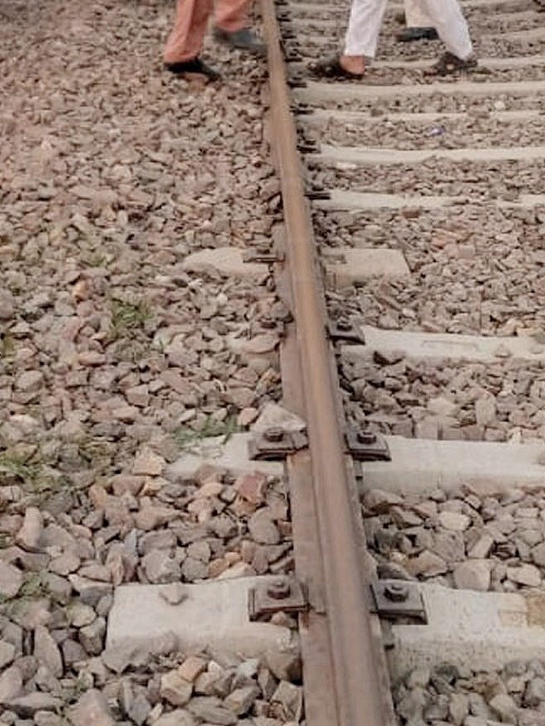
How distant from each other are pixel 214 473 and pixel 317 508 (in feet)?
1.03

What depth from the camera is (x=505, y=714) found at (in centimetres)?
220

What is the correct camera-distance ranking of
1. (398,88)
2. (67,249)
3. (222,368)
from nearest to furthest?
1. (222,368)
2. (67,249)
3. (398,88)

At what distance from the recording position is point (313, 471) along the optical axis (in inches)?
104

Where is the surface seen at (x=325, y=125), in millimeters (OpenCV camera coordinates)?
(235, -1030, 5248)

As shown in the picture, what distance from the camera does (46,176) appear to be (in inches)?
177

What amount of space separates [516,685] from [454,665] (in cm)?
11

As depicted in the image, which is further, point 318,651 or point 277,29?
point 277,29

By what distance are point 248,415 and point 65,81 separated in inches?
129

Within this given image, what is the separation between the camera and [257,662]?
2240mm

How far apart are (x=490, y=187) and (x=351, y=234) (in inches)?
29.2

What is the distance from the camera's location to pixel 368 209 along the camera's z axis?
4.37m

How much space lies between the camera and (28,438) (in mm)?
2903

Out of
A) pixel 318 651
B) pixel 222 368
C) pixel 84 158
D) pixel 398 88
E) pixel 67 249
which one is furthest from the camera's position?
pixel 398 88

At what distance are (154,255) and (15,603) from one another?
65.7 inches

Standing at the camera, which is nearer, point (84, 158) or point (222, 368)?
point (222, 368)

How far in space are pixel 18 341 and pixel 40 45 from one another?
376cm

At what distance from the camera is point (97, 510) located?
2.68 metres

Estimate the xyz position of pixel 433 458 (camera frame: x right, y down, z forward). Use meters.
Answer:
(0.37, 0.21, 2.90)

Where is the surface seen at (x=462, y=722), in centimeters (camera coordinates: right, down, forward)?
(31, 59, 217)

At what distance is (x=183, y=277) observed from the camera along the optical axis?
3702 mm

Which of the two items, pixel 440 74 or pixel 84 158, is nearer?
pixel 84 158

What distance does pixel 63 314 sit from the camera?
3.48 m
